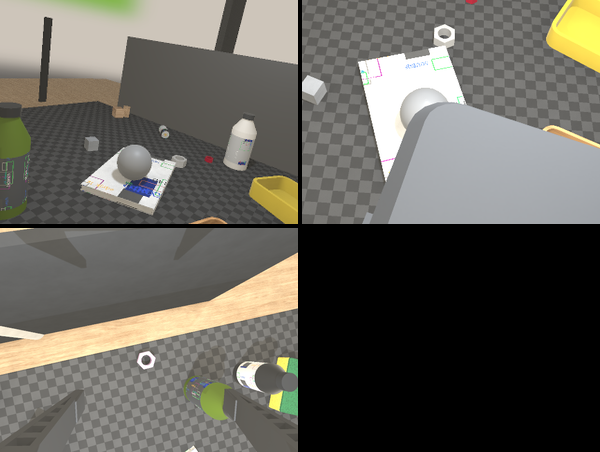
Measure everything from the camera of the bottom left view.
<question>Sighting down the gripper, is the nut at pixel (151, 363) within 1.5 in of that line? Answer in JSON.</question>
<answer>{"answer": false}</answer>
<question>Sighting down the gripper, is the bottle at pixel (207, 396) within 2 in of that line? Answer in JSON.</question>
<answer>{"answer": false}</answer>
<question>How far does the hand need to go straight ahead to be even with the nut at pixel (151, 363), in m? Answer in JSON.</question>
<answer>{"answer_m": 0.260}</answer>
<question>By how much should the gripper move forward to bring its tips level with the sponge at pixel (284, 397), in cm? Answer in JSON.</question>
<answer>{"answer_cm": 25.1}</answer>
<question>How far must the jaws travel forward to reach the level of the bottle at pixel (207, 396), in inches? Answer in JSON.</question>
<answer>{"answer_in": 6.5}</answer>
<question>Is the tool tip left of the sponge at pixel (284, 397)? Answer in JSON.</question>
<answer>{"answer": true}</answer>
